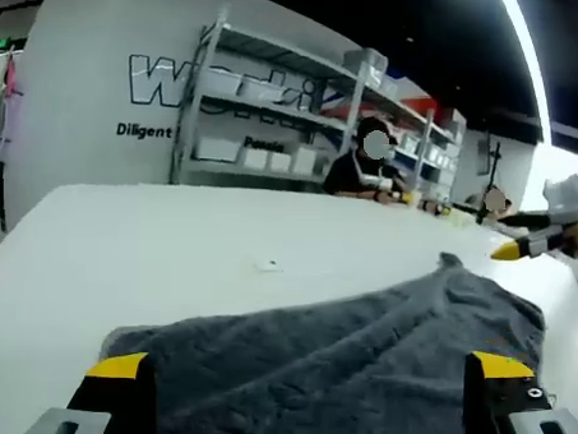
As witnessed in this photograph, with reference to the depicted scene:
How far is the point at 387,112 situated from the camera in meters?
3.400

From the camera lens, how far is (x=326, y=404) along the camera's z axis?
6.58 inches

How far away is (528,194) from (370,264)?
5.997 meters

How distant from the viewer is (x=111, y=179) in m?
2.001

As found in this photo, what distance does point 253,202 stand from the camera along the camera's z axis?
2.654ft

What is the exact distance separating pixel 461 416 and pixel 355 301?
20.2cm

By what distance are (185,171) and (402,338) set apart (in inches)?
74.04

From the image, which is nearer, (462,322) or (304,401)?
(304,401)

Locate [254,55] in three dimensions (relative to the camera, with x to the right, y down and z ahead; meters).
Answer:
(-0.356, -1.576, 2.290)

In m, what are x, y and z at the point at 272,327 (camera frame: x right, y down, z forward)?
(-0.018, 0.110, 0.254)

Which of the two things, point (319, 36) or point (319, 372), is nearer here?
point (319, 372)

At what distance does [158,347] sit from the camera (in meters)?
0.186

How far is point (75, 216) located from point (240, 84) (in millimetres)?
2117

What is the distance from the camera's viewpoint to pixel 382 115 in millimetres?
3434

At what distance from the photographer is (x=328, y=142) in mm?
3162

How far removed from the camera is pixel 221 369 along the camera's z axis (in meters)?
0.186

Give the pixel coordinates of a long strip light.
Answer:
(513,9)

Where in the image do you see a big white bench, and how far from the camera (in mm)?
[151, 253], 368 mm
